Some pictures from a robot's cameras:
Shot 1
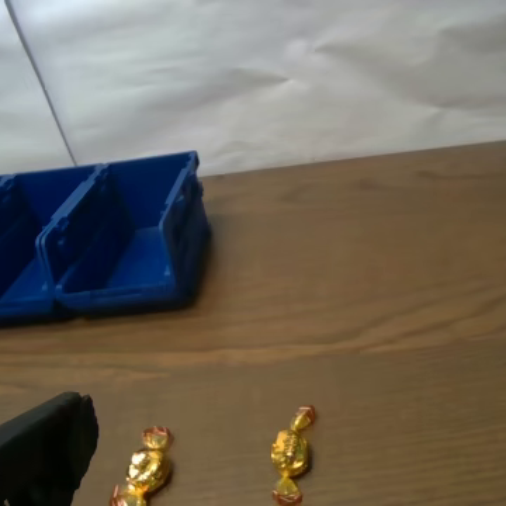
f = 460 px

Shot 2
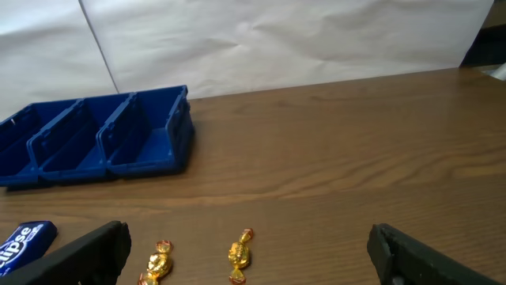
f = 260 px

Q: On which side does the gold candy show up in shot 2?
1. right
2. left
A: 2
